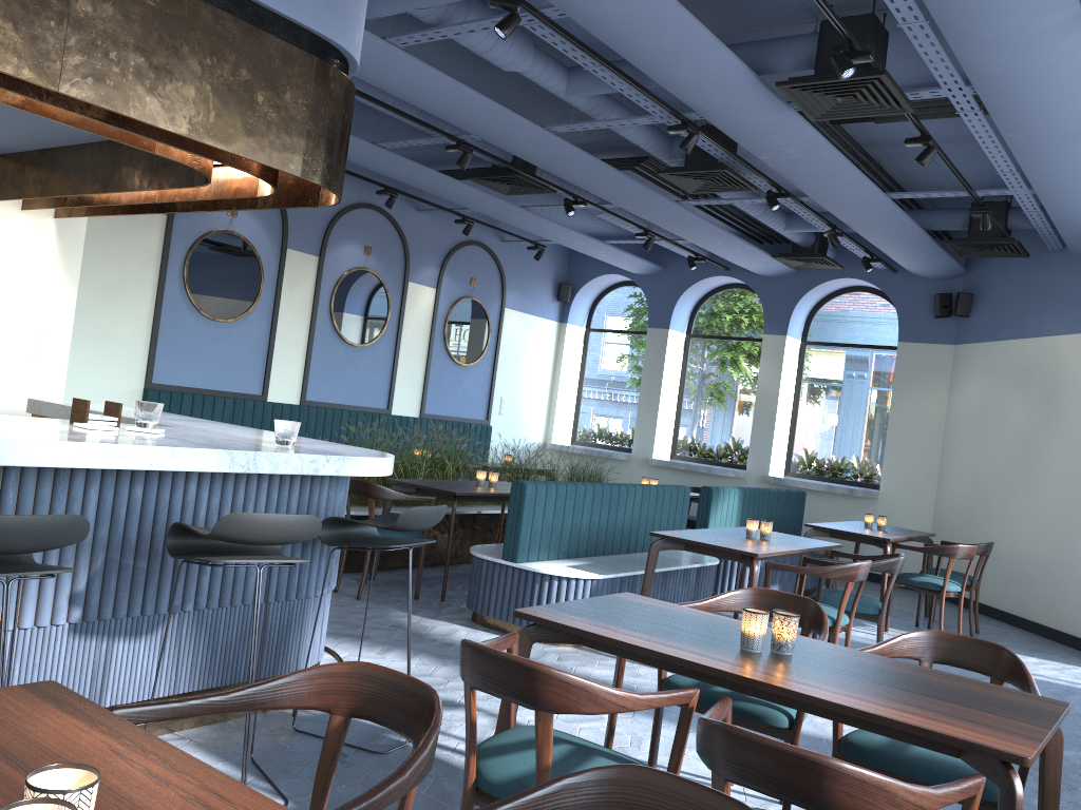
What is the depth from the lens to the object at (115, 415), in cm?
364.7
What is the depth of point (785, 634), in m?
2.743
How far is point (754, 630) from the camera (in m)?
2.723
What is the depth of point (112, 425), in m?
3.593
